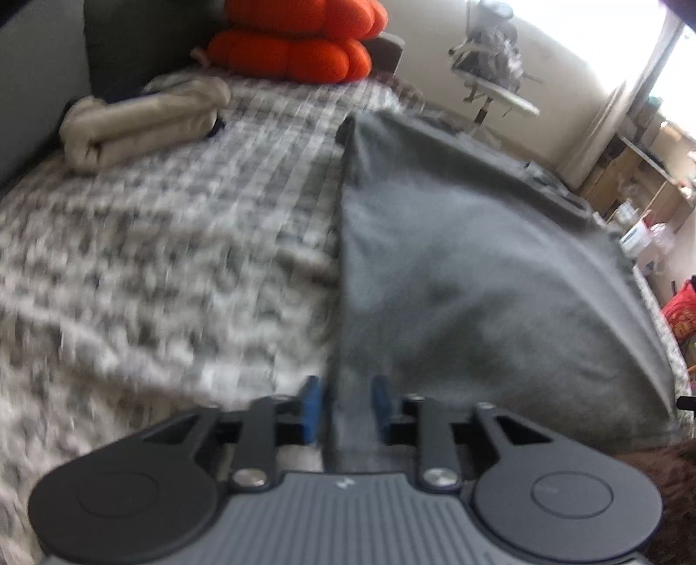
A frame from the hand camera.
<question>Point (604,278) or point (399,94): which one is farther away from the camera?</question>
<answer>point (399,94)</answer>
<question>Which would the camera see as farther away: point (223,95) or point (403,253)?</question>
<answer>point (223,95)</answer>
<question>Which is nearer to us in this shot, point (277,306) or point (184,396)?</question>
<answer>point (184,396)</answer>
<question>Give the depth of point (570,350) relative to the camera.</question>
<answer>around 232 mm</answer>
